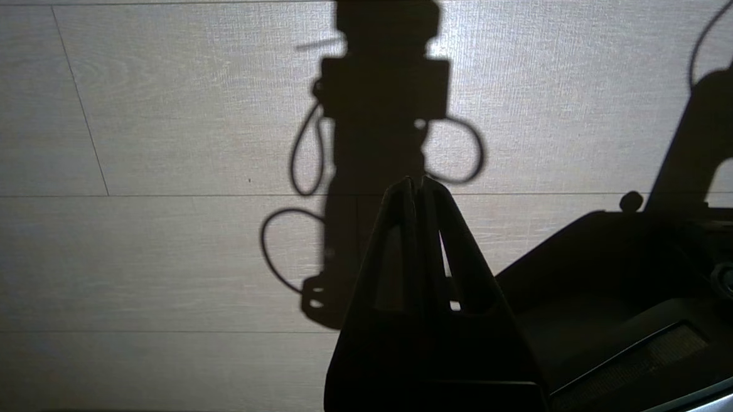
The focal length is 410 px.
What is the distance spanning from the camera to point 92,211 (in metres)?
0.487

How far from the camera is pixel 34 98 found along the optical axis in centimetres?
43.8

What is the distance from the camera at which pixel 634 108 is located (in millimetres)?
411

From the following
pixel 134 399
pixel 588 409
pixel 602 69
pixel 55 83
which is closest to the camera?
pixel 588 409

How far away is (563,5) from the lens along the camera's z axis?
37.8 cm

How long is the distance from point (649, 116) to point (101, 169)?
59.6 cm

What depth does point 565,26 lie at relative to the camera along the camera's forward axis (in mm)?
385

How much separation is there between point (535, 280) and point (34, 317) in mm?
661

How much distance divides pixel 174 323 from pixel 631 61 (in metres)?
0.619

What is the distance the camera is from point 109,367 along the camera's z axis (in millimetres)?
590

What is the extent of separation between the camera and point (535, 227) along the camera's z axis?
0.467 m

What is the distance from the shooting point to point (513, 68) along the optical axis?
0.402 metres

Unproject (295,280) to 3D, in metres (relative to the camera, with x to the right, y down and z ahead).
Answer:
(-0.088, 0.093, 0.510)

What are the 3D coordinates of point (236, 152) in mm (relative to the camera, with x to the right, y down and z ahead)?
(-140, -59, 448)

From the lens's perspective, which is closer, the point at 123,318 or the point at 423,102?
the point at 423,102

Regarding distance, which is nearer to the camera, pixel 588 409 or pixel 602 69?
pixel 588 409

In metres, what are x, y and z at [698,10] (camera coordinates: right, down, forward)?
(0.314, -0.185, 0.373)

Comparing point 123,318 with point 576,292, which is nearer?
point 576,292

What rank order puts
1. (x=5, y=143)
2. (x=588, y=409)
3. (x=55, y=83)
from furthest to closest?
(x=5, y=143), (x=55, y=83), (x=588, y=409)

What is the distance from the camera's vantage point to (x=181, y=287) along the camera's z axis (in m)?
0.524

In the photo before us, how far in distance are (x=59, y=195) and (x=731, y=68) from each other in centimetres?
73.5

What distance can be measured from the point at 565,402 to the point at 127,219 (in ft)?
1.611

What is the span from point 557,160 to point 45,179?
0.575m
